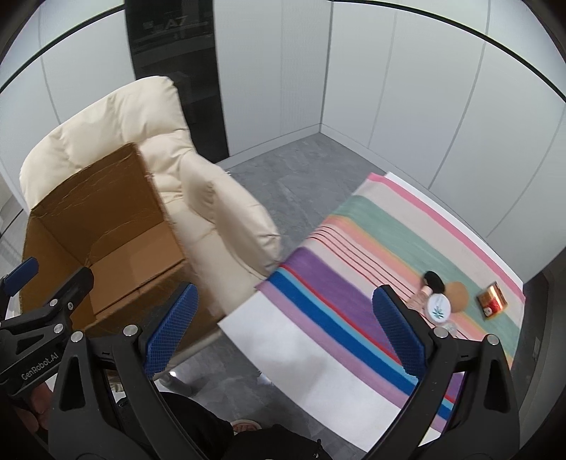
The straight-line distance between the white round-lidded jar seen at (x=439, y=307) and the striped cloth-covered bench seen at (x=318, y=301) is 22.1 centimetres.
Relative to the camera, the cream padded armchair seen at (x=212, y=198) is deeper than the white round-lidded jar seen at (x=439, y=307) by 11.4 centimetres.
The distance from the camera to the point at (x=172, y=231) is 19.6 centimetres.
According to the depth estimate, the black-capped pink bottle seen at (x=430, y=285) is 31.4 centimetres from the camera.
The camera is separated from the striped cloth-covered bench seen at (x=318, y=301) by 32.3 centimetres.
